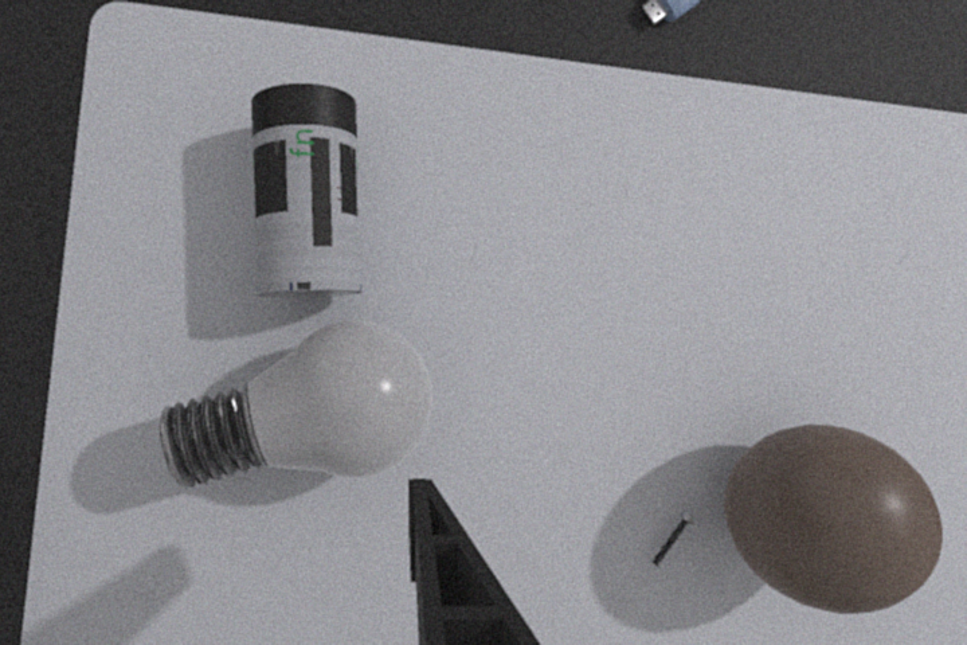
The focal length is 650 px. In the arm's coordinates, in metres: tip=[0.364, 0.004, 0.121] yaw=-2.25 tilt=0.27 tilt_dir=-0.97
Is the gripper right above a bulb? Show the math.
Bulb: pixel (309, 411)
Spot straight below the gripper: (212, 475)
Gap right in the picture ≈ 0.029 m
Gap up in the picture ≈ 0.020 m
Picture right, in the arm's axes = (cos(yaw), sin(yaw)) = (cos(-2.25), sin(-2.25)) = (-0.628, -0.778)
Picture up, in the arm's axes = (-sin(yaw), cos(yaw)) = (0.778, -0.628)
Move = gap right × picture right + gap up × picture up = 0.029 × (-0.628, -0.778) + 0.020 × (0.778, -0.628) = (-0.003, -0.035) m
Goal = tip + move = (0.364, 0.004) + (-0.003, -0.035) = (0.361, -0.031) m
Distance to move = √((-0.003)² + (-0.035)²) = 0.035 m
Lined up (within 0.02 m)? 0.035 ≥ 0.02, so no
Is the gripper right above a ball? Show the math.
Ball: pixel (833, 519)
Spot straight below the gripper: (212, 475)
Gap right in the picture ≈ 0.174 m
Gap up in the picture ≈ -0.011 m
Picture right, in the arm's axes = (cos(yaw), sin(yaw)) = (cos(-2.25), sin(-2.25)) = (-0.628, -0.778)
Picture up, in the arm's axes = (-sin(yaw), cos(yaw)) = (0.778, -0.628)
Move = gap right × picture right + gap up × picture up = 0.174 × (-0.628, -0.778) + (-0.011) × (0.778, -0.628) = (-0.118, -0.128) m
Goal = tip + move = (0.364, 0.004) + (-0.118, -0.128) = (0.246, -0.124) m
Distance to move = √((-0.118)² + (-0.128)²) = 0.174 m
Lined up (within 0.02 m)? 0.174 ≥ 0.02, so no
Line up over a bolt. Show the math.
Bolt: pixel (673, 538)
Spot straight below the gripper: (212, 475)
Gap right in the picture ≈ 0.152 m
Gap up in the picture ≈ -0.031 m
Picture right, in the arm's axes = (cos(yaw), sin(yaw)) = (cos(-2.25), sin(-2.25)) = (-0.628, -0.778)
Picture up, in the arm's axes = (-sin(yaw), cos(yaw)) = (0.778, -0.628)
Move = gap right × picture right + gap up × picture up = 0.152 × (-0.628, -0.778) + (-0.031) × (0.778, -0.628) = (-0.120, -0.099) m
Goal = tip + move = (0.364, 0.004) + (-0.120, -0.099) = (0.244, -0.095) m
Distance to move = √((-0.120)² + (-0.099)²) = 0.156 m
Lined up before the move (within 0.02 m)? 0.156 ≥ 0.02, so no
